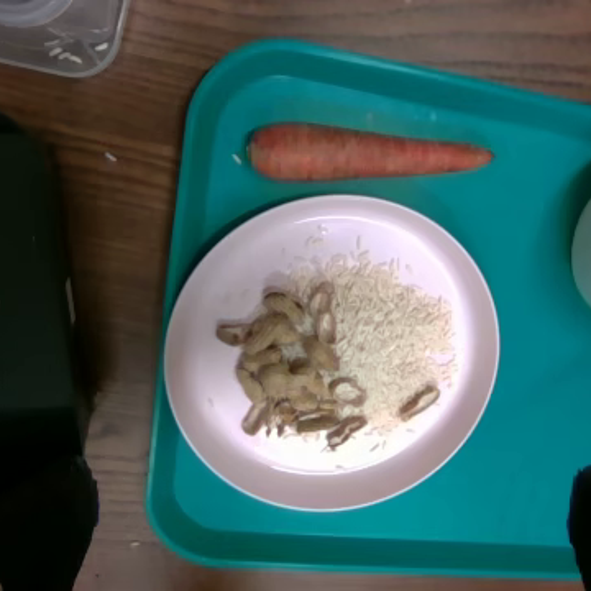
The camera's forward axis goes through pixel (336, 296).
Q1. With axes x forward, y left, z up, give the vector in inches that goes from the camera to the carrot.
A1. [10.1, 0.7, 2.8]

